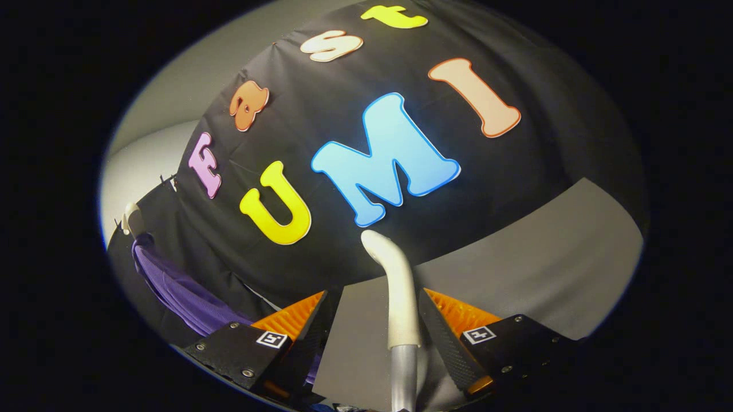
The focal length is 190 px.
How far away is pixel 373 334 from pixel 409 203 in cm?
40.3

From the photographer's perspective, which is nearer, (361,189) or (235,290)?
(361,189)

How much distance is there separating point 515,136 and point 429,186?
0.33 m

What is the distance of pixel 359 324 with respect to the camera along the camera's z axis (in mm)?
264

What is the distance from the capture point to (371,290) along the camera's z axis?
32.1 cm

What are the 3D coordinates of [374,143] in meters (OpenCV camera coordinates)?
(0.006, -0.219, 0.480)

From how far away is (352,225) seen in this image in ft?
1.98

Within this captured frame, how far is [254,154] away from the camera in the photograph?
56.8 centimetres

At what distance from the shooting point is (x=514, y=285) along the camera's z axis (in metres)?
0.16

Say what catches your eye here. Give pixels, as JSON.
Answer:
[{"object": "garment steamer", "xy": [398, 297]}, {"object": "purple garment", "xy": [183, 292]}, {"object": "white hanger", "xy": [133, 220]}, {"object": "grey table", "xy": [544, 269]}]

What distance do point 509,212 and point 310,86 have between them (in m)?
0.76

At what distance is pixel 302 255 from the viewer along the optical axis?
68.9 cm

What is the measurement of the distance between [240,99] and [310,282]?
3.112 feet

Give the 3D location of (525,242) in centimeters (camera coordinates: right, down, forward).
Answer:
(21.5, 4.8, 19.5)

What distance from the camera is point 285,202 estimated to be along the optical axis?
0.62 metres

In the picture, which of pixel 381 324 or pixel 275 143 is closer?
pixel 381 324

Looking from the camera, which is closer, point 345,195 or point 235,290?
point 345,195

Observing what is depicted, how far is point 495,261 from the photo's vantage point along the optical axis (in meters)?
0.21
